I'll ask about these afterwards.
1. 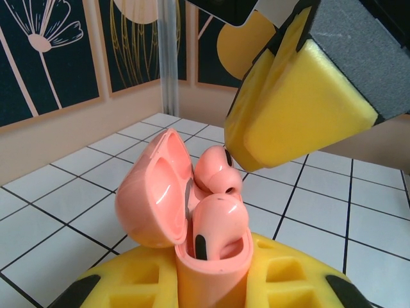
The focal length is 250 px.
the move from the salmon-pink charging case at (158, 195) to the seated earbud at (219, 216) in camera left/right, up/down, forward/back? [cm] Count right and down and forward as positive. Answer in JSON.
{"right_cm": 1.6, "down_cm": 0.6, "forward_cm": 0.1}
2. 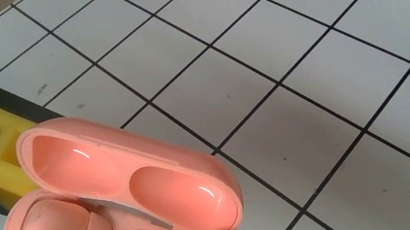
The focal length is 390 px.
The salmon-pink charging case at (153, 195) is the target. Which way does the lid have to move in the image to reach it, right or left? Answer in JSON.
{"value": "right"}
